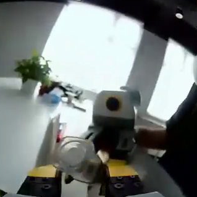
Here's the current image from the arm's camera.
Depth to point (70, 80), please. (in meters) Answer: 2.37
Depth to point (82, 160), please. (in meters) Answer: 0.09
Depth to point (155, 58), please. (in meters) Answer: 2.47
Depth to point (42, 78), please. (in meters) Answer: 1.01
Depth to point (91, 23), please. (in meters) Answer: 2.28
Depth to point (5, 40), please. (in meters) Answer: 2.03
